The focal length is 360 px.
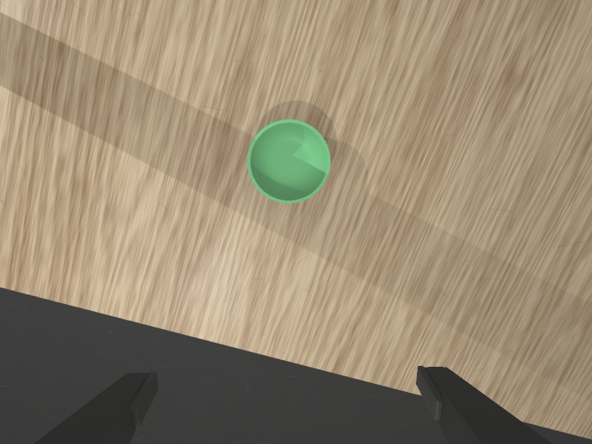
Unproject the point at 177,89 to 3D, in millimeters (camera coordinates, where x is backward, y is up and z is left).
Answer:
(-348, 130, 116)

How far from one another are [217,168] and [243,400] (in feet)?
4.46

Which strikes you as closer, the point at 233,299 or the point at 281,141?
the point at 281,141

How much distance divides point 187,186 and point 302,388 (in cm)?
132.6

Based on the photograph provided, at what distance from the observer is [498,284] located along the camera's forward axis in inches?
16.79

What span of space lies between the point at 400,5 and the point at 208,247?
31.2 cm

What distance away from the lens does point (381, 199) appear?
390 millimetres

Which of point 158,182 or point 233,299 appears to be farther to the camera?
point 233,299

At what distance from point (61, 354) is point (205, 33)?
1.48 m

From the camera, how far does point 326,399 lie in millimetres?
1495

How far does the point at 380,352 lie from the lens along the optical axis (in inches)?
17.30

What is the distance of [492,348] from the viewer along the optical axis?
0.45 meters

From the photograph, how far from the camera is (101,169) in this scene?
0.36 m

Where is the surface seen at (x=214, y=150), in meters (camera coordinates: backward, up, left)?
(-0.365, 0.073, 0.084)

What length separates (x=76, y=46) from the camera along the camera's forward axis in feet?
1.09

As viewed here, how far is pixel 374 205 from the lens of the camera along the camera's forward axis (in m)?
0.39

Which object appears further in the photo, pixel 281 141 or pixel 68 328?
pixel 68 328
